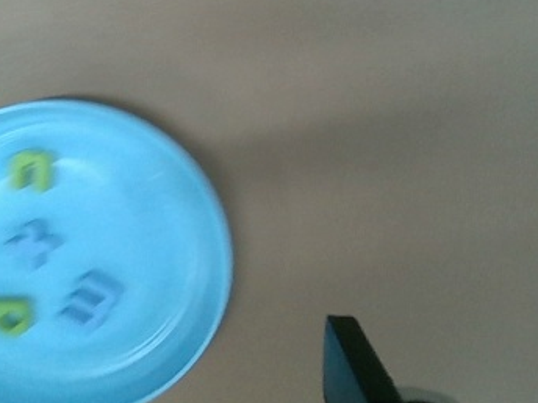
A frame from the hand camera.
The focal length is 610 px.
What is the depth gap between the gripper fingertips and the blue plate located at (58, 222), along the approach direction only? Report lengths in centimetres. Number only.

20.2

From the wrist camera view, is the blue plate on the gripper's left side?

Yes.

